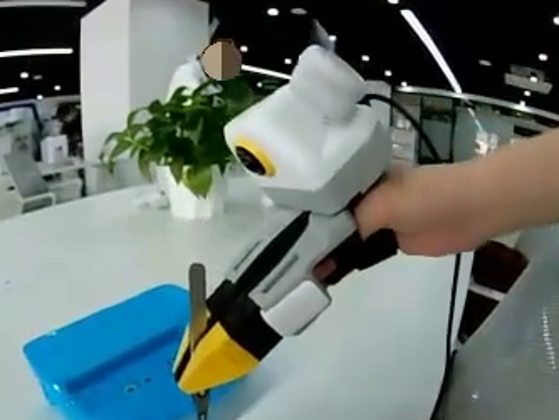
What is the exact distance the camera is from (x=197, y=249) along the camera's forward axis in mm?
607

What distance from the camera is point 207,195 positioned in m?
0.738

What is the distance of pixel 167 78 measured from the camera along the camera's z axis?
2794 millimetres

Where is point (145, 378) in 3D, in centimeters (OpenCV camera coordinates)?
(-11.5, 14.4, 26.6)

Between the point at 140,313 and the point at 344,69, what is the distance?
27.8cm

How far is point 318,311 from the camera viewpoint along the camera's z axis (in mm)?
178

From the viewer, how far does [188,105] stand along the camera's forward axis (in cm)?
71.5

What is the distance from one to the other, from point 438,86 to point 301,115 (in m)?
5.842

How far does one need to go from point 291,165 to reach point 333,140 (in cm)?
2.5

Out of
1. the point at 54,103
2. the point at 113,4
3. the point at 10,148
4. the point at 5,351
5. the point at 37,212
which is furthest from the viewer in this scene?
the point at 54,103

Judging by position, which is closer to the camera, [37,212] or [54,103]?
[37,212]

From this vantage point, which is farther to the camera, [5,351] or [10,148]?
[10,148]

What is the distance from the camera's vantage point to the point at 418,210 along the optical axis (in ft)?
0.617

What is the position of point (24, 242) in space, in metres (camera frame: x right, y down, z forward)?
(-0.556, 0.046, 0.634)

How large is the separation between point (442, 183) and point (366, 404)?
0.188 meters

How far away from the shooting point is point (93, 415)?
16.1 centimetres

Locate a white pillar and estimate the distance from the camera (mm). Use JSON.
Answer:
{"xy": [143, 52], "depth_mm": 2594}

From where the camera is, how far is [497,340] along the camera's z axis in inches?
10.49
